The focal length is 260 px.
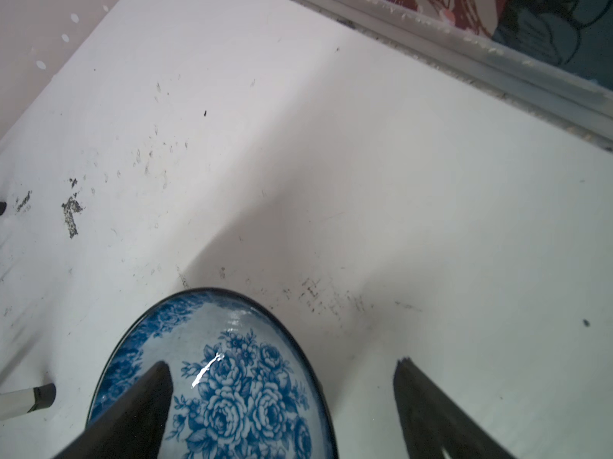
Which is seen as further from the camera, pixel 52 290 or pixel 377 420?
pixel 52 290

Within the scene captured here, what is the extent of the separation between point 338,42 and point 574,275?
0.654 ft

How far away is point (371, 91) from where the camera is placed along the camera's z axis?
0.606 ft

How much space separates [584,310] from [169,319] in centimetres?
19.2

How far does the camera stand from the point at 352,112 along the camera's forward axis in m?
0.18

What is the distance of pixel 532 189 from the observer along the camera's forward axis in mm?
145

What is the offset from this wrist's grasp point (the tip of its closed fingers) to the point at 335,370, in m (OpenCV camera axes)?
(0.025, 0.024, 0.051)

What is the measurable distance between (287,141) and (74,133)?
26.6 centimetres

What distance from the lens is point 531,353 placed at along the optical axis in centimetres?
12.8

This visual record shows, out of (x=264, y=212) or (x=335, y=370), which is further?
(x=264, y=212)

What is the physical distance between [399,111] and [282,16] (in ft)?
0.47

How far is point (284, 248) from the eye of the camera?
0.562 feet

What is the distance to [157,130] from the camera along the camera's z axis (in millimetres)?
234

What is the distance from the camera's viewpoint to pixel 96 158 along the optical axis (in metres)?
0.25

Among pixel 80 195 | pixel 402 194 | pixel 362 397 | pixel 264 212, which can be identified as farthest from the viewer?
pixel 80 195

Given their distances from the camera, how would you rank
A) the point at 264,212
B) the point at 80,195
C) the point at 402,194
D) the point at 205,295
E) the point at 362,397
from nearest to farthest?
the point at 205,295 < the point at 362,397 < the point at 402,194 < the point at 264,212 < the point at 80,195

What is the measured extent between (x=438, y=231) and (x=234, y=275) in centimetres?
12.8

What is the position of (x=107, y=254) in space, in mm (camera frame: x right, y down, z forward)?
(-175, 21, 211)

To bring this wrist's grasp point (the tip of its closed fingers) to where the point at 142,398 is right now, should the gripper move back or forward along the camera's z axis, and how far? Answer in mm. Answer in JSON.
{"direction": "back", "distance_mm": 21}

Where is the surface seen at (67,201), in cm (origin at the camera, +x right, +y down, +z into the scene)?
(-24.7, -2.8, 24.4)

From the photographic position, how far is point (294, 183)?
0.18 metres

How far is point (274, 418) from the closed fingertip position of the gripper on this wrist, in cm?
6.0

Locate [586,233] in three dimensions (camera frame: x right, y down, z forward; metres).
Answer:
(0.132, 0.001, 0.135)

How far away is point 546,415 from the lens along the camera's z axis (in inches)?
4.79

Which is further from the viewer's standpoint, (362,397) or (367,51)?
(367,51)

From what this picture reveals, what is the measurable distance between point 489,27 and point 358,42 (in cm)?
10.6

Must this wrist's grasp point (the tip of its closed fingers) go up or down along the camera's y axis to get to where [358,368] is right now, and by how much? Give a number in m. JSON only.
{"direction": "down", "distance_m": 0.021}
